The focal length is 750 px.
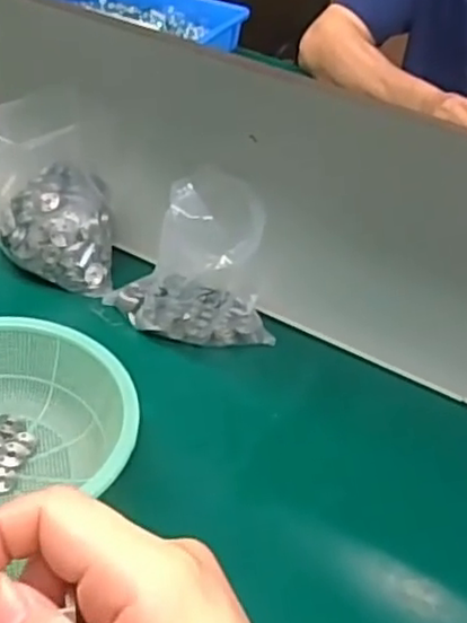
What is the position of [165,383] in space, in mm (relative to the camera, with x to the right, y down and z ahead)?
(-56, 58, 615)

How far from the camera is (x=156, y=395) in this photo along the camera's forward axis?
604 millimetres

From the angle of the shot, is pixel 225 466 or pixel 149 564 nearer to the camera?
pixel 149 564

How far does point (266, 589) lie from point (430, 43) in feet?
3.164

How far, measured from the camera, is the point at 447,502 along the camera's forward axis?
1.830ft

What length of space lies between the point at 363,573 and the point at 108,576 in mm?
322

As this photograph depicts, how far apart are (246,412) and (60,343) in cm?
15.4

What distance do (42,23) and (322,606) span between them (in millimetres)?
579

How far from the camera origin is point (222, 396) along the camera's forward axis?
1.973 feet

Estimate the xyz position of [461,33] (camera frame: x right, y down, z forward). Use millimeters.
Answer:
(354, -431, 1156)

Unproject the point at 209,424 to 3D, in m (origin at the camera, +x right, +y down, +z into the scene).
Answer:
(-0.019, 0.086, 0.578)

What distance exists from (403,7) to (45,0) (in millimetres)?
668

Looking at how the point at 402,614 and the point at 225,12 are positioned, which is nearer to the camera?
the point at 402,614

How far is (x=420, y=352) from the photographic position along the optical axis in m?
0.669

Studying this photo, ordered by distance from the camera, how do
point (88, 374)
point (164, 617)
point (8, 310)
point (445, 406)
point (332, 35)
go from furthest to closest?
1. point (332, 35)
2. point (8, 310)
3. point (445, 406)
4. point (88, 374)
5. point (164, 617)

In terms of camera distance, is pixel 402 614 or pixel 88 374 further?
pixel 88 374

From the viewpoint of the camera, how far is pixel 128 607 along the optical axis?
0.217 m

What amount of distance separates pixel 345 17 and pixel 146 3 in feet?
1.173

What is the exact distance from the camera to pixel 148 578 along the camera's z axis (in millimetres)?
220

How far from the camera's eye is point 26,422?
0.556 meters

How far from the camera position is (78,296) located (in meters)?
0.689

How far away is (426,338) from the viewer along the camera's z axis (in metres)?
0.664

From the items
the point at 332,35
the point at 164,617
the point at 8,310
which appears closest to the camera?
the point at 164,617
